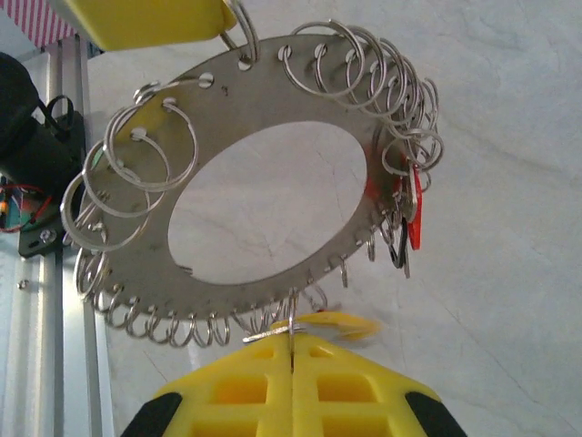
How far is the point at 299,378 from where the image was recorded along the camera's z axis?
68 millimetres

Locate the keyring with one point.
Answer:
(273, 91)

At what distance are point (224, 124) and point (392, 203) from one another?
3.22 inches

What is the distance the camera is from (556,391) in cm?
21.5

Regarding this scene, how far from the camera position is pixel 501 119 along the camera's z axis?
323 millimetres

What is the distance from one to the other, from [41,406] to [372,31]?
1.620 ft

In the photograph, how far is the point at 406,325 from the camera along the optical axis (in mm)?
251

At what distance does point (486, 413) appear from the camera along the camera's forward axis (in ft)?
0.708

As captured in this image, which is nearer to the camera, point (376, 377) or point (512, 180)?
point (376, 377)

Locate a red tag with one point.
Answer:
(416,221)

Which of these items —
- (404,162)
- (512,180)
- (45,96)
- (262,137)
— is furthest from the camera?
(45,96)

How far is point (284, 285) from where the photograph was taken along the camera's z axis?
17.0 cm

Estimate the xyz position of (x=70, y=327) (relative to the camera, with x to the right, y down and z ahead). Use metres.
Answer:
(-0.185, 0.092, 0.303)

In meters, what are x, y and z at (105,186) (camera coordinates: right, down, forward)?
(-0.049, -0.009, 0.096)

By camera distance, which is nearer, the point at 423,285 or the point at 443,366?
the point at 443,366

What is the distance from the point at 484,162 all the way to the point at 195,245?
0.857 feet

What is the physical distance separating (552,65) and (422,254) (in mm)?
243

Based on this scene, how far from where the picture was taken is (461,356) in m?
0.234

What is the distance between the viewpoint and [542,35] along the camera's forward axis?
1.202ft
